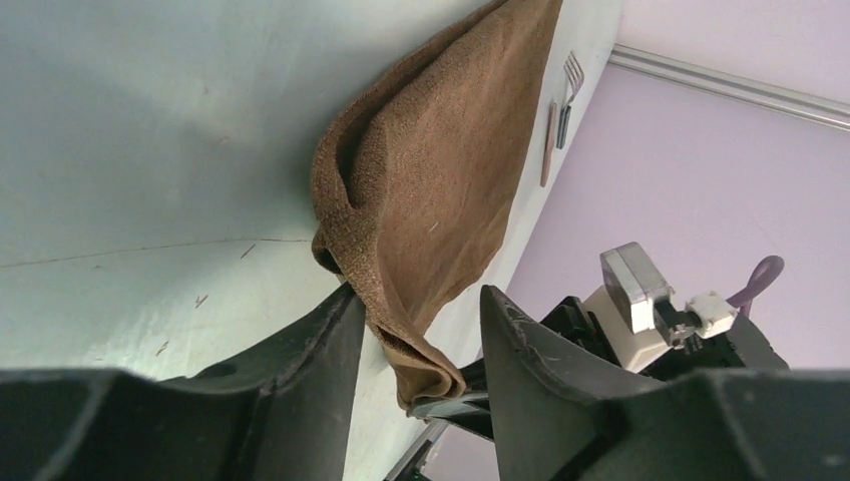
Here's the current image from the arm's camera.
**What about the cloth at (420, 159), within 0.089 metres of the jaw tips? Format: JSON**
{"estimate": true}

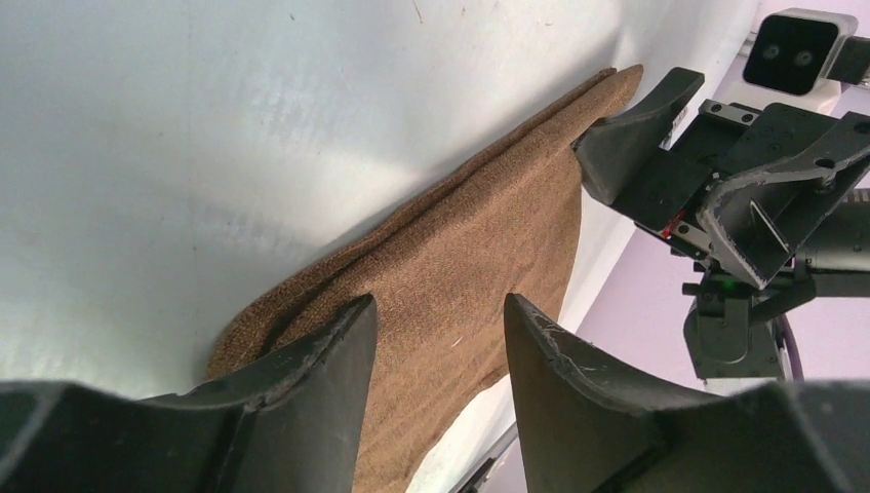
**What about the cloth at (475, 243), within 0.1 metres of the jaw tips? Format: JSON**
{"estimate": true}

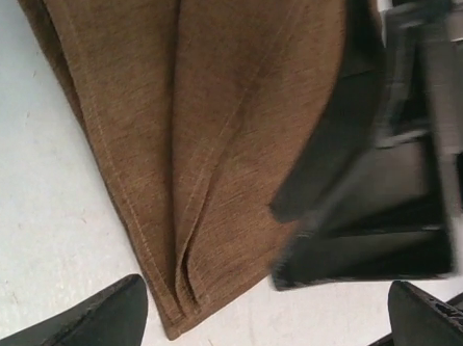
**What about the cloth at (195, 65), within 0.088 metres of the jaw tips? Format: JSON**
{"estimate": false}

